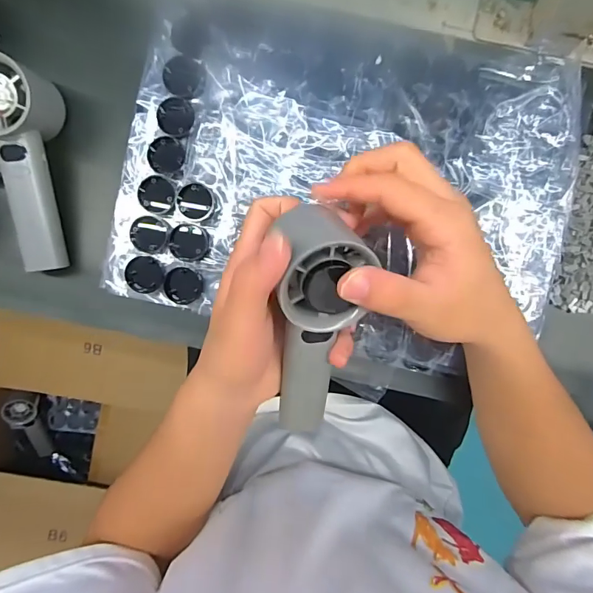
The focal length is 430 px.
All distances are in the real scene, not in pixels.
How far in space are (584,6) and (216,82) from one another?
10.89 inches

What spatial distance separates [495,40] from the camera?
0.362 metres

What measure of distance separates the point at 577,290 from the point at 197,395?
32.4 cm

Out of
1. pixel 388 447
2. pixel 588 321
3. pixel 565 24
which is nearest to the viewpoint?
pixel 565 24

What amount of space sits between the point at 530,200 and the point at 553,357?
0.466ft

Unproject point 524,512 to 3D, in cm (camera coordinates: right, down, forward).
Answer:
(19.2, 18.3, 36.0)

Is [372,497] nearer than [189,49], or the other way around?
[189,49]

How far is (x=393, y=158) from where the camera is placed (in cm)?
25.9

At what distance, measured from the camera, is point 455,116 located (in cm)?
35.2

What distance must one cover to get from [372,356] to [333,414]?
16.7 cm

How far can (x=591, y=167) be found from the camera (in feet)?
1.149

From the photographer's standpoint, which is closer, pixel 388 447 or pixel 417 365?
pixel 417 365

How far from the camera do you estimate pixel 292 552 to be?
0.291 metres

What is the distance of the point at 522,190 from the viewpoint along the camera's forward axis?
335mm

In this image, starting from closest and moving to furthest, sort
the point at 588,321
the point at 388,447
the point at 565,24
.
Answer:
1. the point at 565,24
2. the point at 588,321
3. the point at 388,447

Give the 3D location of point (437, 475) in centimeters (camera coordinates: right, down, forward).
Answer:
(17.2, 21.9, 52.3)

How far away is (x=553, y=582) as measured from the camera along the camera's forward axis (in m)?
0.288

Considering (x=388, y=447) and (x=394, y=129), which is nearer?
(x=394, y=129)

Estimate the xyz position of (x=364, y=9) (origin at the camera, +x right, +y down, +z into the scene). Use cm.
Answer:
(5.9, -24.8, 36.8)

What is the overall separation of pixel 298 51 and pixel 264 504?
0.381 m

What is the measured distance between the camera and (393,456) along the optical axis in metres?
0.489

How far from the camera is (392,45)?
1.169ft

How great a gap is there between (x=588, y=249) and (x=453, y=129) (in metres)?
0.149
